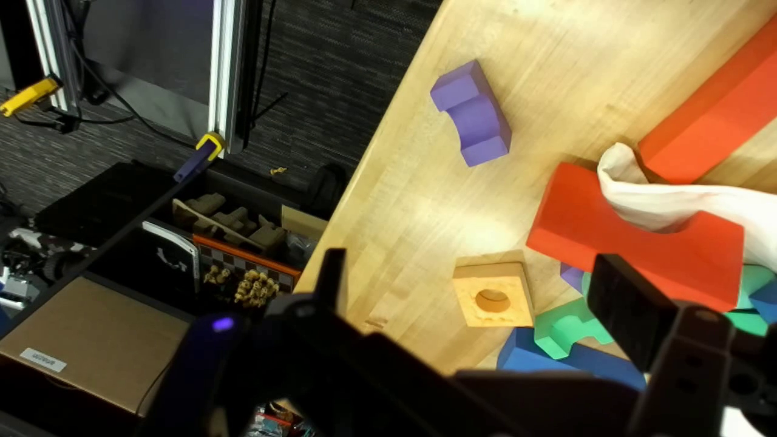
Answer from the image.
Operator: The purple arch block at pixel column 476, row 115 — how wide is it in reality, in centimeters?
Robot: About 4.0 centimeters, judging by the image.
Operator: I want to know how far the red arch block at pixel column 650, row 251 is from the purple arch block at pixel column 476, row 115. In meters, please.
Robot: I'd say 0.176 meters.
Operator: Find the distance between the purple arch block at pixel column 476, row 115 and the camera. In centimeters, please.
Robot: The depth is 38.0 centimeters.
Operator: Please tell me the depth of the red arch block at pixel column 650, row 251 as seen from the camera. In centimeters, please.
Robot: 34.9 centimeters from the camera.
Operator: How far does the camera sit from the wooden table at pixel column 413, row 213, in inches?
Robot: It's about 19.3 inches away.
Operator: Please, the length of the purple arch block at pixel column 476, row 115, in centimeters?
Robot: I make the purple arch block at pixel column 476, row 115 about 8.1 centimeters.
